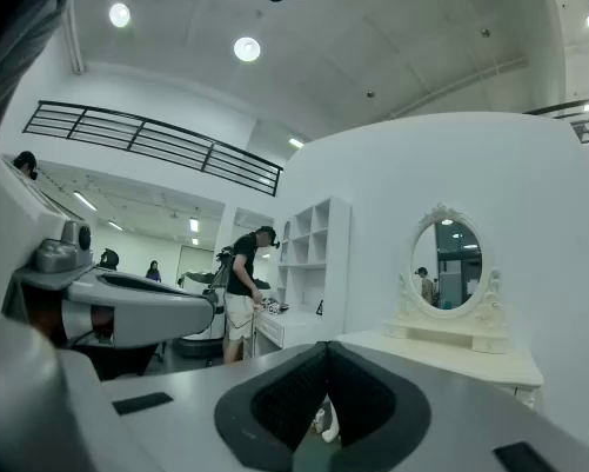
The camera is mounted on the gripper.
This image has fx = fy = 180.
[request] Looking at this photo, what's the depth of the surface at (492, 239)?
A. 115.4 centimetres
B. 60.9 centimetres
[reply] B. 60.9 centimetres
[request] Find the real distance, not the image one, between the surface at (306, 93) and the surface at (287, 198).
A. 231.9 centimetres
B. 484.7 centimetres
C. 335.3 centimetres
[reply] C. 335.3 centimetres
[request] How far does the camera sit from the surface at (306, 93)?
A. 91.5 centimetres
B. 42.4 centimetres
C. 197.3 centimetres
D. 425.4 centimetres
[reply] D. 425.4 centimetres
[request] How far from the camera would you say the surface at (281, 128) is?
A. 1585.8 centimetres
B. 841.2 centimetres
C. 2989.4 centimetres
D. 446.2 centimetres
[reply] D. 446.2 centimetres
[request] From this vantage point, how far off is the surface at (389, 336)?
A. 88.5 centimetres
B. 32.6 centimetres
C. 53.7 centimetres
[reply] A. 88.5 centimetres
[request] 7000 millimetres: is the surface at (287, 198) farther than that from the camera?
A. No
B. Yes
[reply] A. No
